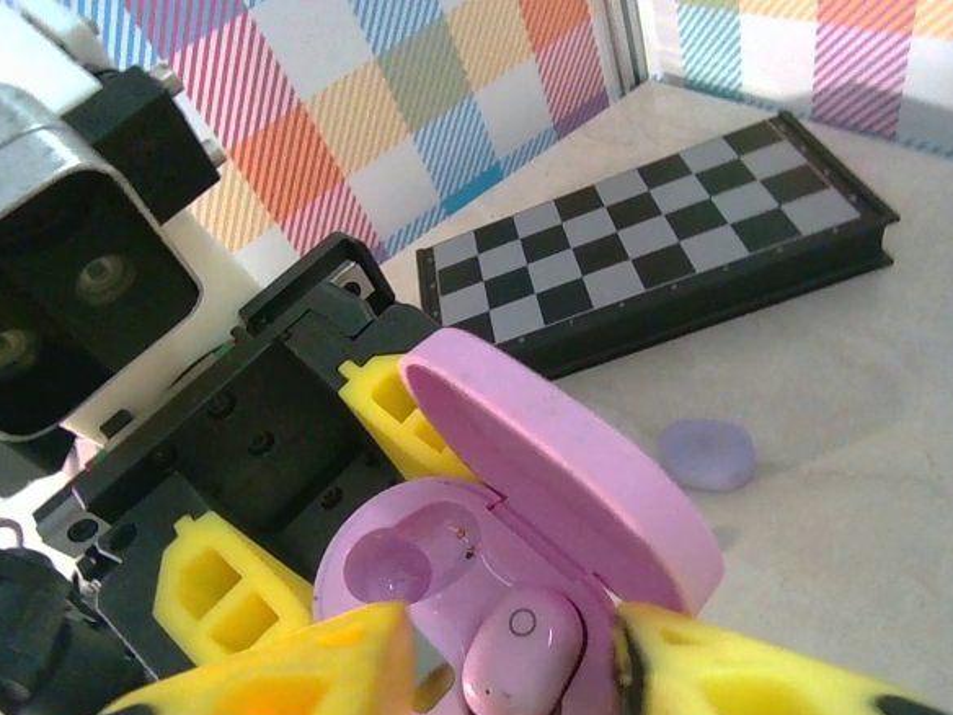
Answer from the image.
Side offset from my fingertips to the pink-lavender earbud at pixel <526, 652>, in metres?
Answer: right by 0.002
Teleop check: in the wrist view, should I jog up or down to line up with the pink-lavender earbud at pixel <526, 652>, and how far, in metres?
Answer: down by 0.002
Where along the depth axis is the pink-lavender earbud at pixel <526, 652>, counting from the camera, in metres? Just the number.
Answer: 0.093
